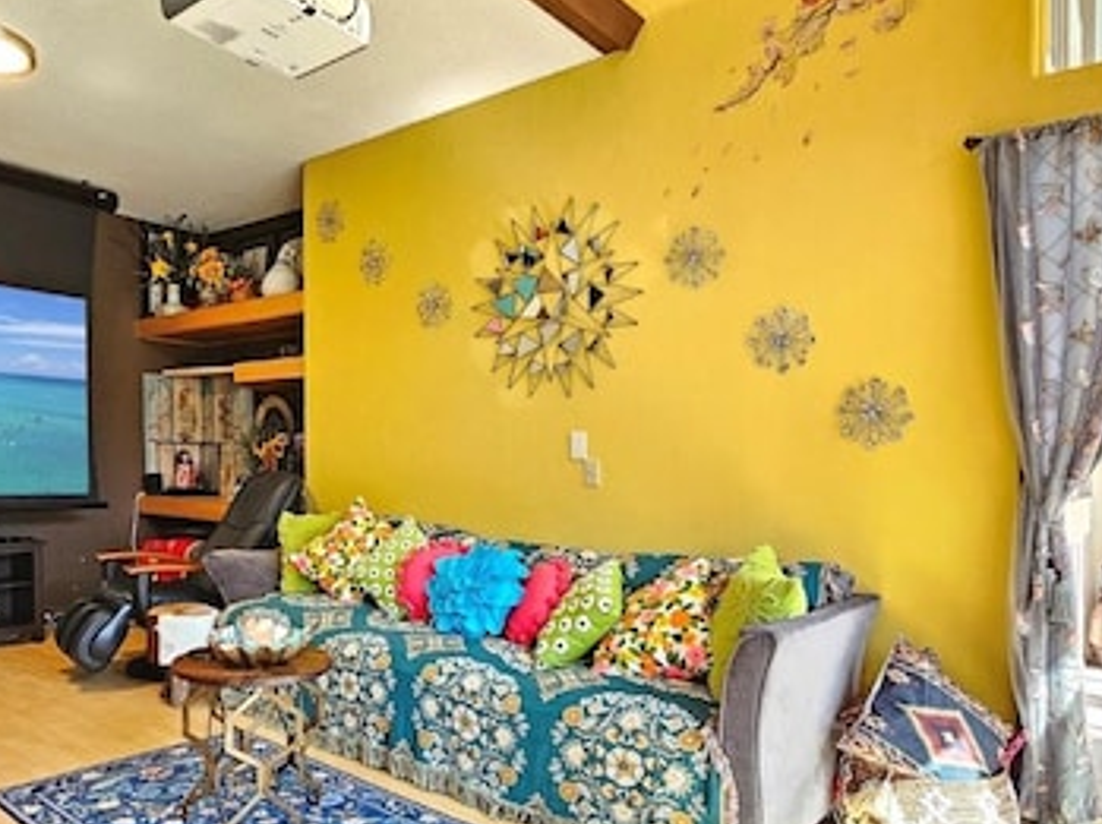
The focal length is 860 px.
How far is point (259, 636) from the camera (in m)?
2.57
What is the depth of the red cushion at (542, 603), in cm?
312.7
